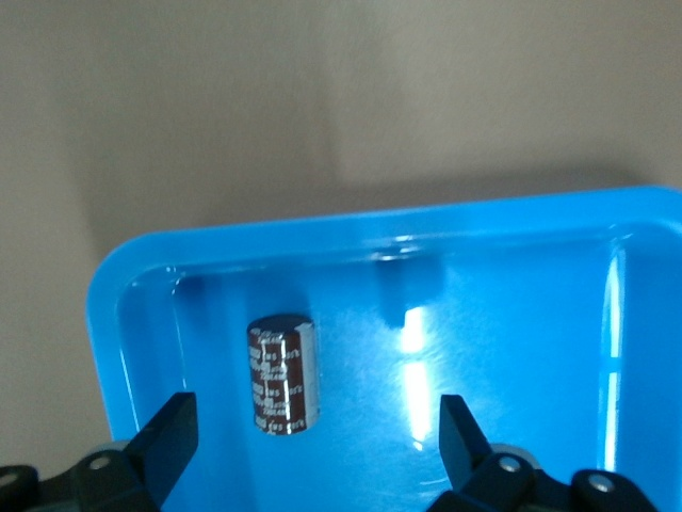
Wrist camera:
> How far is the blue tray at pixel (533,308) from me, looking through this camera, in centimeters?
It's about 19.7 centimeters away.
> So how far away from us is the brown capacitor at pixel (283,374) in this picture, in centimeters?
It's 17.2 centimeters away.
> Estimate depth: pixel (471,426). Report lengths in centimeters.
Maybe 12.5 centimeters.
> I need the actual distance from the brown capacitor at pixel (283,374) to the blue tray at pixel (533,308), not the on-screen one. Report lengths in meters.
That's roughly 0.121 meters.
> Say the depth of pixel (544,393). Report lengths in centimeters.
About 20.6 centimeters from the camera.
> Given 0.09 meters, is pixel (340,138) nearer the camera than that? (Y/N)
N
